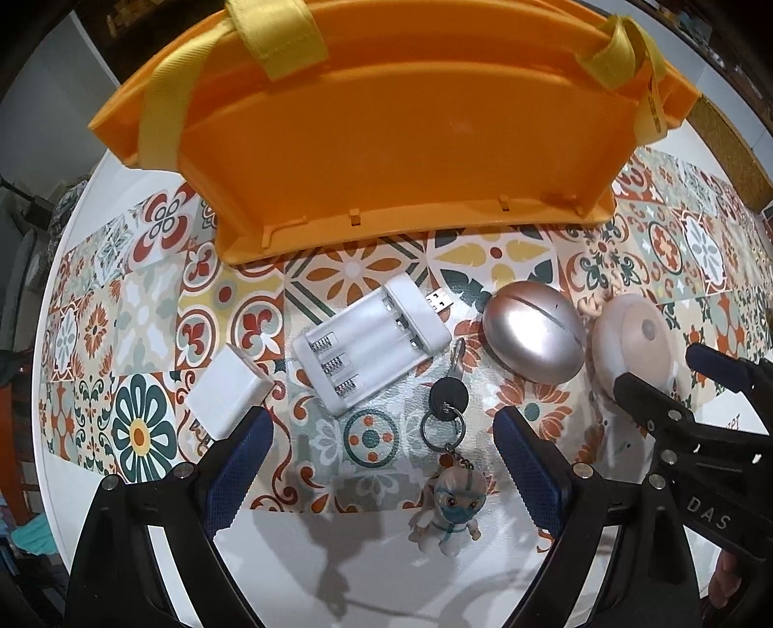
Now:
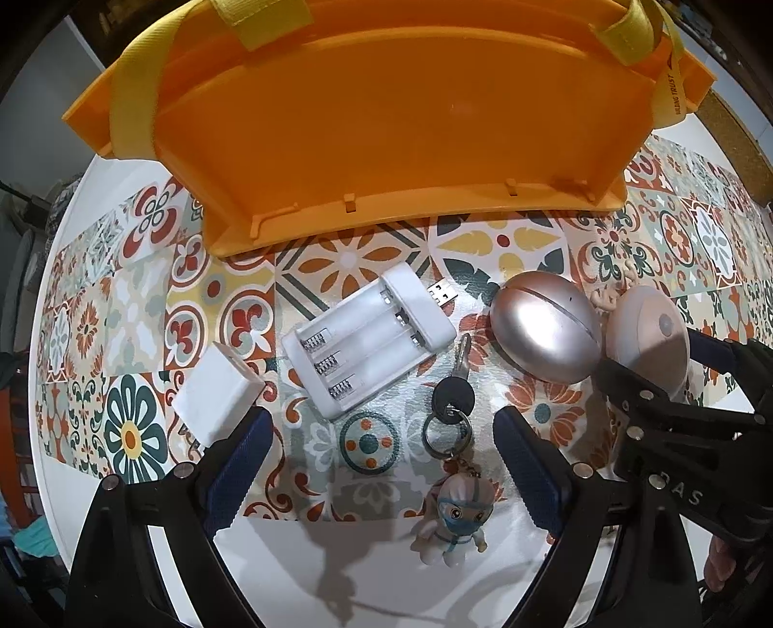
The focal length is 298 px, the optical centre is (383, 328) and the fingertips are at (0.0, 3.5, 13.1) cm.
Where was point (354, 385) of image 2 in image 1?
[358, 384]
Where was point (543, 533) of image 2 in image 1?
[538, 532]
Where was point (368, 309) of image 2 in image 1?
[371, 315]
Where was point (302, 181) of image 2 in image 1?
[311, 197]
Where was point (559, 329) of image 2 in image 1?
[547, 334]
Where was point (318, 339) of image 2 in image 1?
[325, 342]
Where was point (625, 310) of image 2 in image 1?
[610, 316]
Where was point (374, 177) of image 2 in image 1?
[377, 194]
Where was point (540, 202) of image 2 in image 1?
[532, 216]
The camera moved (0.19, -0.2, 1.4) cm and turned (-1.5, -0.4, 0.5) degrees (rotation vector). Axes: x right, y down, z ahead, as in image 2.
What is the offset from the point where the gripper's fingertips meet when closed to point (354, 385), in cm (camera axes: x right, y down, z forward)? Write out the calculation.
Match in image 1: (358, 384)
Lens distortion: small
Corrected for the turn = (358, 384) rotated by (1.5, 0.4, -0.5) degrees = (361, 376)
Shift in y = 376 - 385 = -9 px, too small to triangulate
Estimated depth ≈ 14.2 cm
Right of the camera = (x - centre x) × depth / focal length = (354 - 383) × 14.2 / 298 = -1.4 cm
Down from the camera = (y - centre y) × depth / focal length = (385 - 328) × 14.2 / 298 = 2.7 cm
Offset = (right, down, depth) - fingertips = (-1.4, 2.7, 14.2) - (0.0, 3.5, 13.1) = (-1.4, -0.8, 1.1) cm
Is that point where the fingertips would close? maybe
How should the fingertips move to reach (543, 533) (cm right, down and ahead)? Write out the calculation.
Match in image 1: (538, 532)
Lens distortion: too large to triangulate
Estimated depth ≈ 12.0 cm
Right of the camera ≈ 9.1 cm
Down from the camera ≈ 11.6 cm
Offset = (right, down, depth) - fingertips = (9.1, 11.6, 12.0) - (0.0, 3.5, 13.1) = (9.1, 8.1, -1.1) cm
Is that point where the fingertips would close? no
